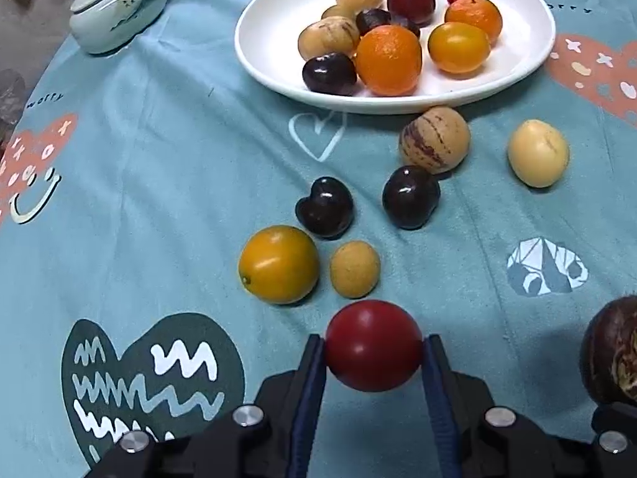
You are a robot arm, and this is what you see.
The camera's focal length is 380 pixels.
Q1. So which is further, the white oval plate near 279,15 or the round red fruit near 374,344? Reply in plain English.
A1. The white oval plate, I'd say.

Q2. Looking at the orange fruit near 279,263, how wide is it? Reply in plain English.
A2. 38 millimeters

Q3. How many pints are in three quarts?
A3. 6 pints

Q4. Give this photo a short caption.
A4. Gripper holding a round red fruit

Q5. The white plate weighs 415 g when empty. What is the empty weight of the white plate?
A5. 415 g

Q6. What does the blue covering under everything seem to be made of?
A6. Fabric

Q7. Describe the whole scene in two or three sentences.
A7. A black gripper holds a round, dark red fruit above a blue tablecloth printed with hearts and other shapes. Several small fruits in orange, pale yellow, tan and near-black lie loose on the cloth. A white plate with more fruit sits at the top of the view.

